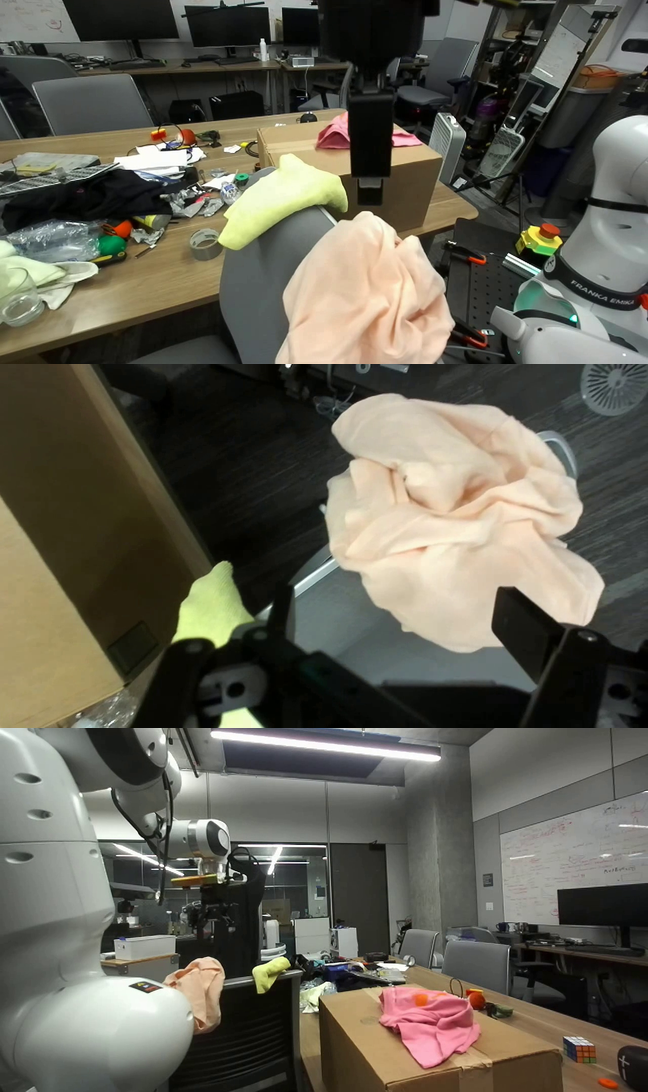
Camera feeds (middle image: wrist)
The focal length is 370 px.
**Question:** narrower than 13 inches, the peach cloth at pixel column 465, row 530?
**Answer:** Yep.

